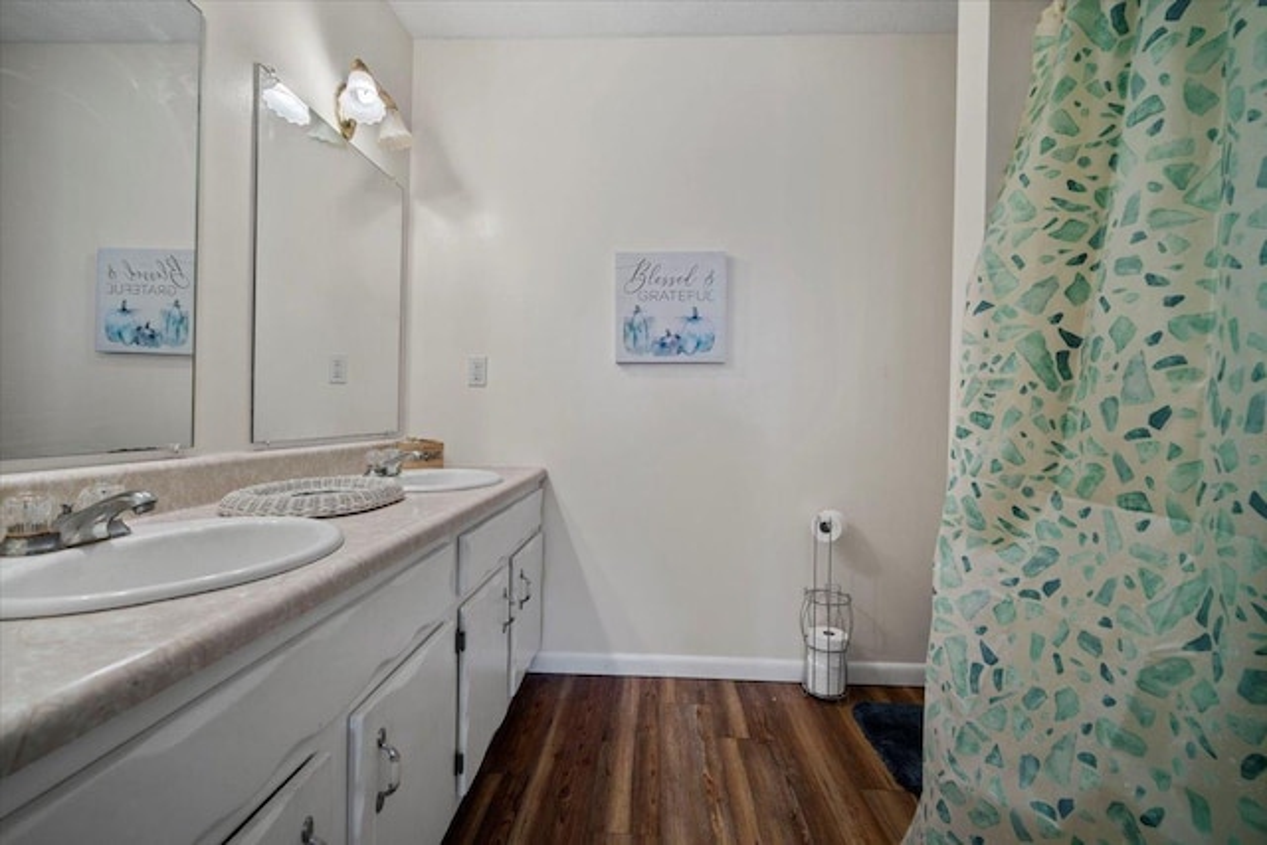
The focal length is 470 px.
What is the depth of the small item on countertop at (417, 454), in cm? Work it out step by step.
Opposite edges: (396, 447), (444, 447)
True span ~ 17.4 cm
Span in pixels = 444 - 396 = 48 px
Depth = focal length * true span / span in pixels = 470 * 17.4 / 48 = 170.4 cm
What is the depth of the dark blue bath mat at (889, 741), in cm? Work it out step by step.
Opposite edges: (906, 702), (906, 791)
True span ~ 28.6 cm
Span in pixels = 791 - 702 = 89 px
Depth = focal length * true span / span in pixels = 470 * 28.6 / 89 = 151.0 cm
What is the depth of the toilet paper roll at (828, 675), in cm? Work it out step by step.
Opposite edges: (825, 652), (825, 699)
True span ~ 17.3 cm
Span in pixels = 699 - 652 = 47 px
Depth = focal length * true span / span in pixels = 470 * 17.3 / 47 = 173.0 cm
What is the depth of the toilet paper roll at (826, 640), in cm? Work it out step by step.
Opposite edges: (807, 635), (848, 641)
True span ~ 15.1 cm
Span in pixels = sqrt((848 - 807)**2 + (641 - 635)**2) = 41 px
Depth = focal length * true span / span in pixels = 470 * 15.1 / 41 = 173.1 cm
